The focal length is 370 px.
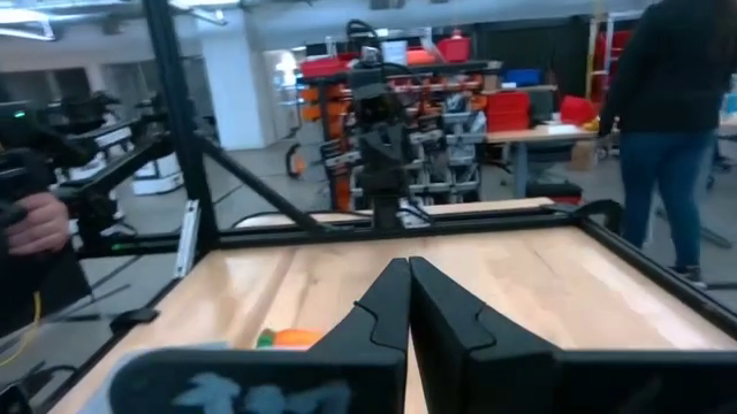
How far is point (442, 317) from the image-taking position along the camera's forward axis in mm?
69

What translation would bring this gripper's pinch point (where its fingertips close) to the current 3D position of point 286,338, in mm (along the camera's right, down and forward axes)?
(-101, 121, 292)

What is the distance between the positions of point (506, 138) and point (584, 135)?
435 millimetres

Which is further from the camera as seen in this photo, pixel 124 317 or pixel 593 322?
pixel 124 317

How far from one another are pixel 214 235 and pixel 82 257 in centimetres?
28.1

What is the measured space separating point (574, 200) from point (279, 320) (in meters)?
2.613

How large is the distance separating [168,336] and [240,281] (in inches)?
5.68

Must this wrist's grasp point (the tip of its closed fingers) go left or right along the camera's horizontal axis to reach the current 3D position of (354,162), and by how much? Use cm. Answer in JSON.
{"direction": "left", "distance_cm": 3.4}

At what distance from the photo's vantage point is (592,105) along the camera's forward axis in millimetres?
2226

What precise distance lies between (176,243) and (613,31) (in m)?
4.280

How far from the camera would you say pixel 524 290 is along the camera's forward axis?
51.3cm

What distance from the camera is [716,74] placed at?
1485mm

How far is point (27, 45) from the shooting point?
4.140 meters

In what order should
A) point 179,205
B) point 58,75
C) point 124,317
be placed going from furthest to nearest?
point 58,75 → point 179,205 → point 124,317

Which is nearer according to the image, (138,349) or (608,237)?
(138,349)

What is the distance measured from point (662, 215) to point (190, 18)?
546.1 cm

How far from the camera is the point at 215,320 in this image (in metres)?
0.511

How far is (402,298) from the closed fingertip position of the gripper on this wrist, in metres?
0.033

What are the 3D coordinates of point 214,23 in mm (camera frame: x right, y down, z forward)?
(-1996, -2381, 4746)

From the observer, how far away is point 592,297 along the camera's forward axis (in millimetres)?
484

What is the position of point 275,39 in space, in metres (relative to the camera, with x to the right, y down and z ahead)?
(-1.193, -2.135, 4.674)

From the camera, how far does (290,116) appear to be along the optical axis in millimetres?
5111

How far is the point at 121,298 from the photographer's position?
232.2cm

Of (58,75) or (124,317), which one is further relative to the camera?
(58,75)

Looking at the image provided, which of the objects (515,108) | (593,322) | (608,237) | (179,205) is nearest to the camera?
(593,322)

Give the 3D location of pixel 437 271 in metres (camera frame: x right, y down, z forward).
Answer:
(0.016, 0.016, 0.093)

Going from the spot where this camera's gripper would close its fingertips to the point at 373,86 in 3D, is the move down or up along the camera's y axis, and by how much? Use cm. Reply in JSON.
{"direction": "up", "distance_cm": 19.3}
